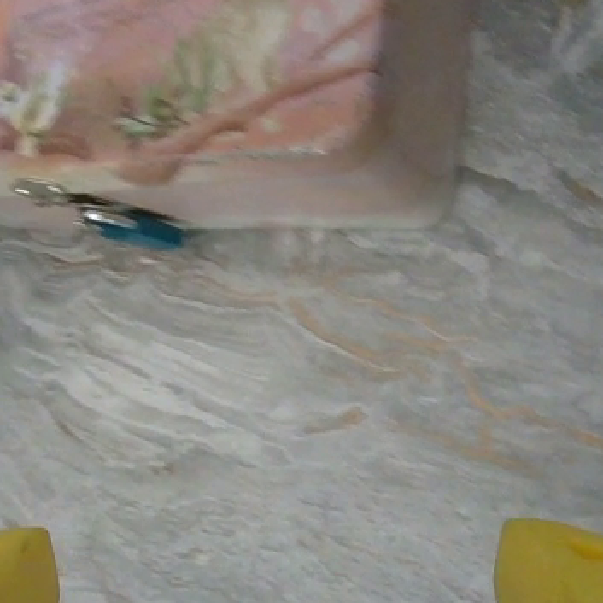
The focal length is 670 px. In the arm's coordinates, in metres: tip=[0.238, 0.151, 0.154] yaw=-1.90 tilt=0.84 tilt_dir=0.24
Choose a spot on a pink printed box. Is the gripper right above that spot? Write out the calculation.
Pink printed box: pixel (207, 58)
Spot straight below the gripper: (500, 498)
Error right in the image ≈ -0.049 m
Error up in the image ≈ 0.121 m
Image right, in the arm's axes = (cos(yaw), sin(yaw)) = (cos(-1.90), sin(-1.90)) = (-0.323, -0.946)
Image up, in the arm's axes = (-sin(yaw), cos(yaw)) = (0.946, -0.323)
Move = error right × image right + error up × image up = -0.049 × (-0.323, -0.946) + 0.121 × (0.946, -0.323) = (0.130, 0.007) m
New position = tip + move = (0.238, 0.151) + (0.130, 0.007) = (0.368, 0.158) m
Length of the move = √(0.130² + 0.007²) = 0.130 m
Lined up (within 0.02 m)? 0.130 ≥ 0.02, so no
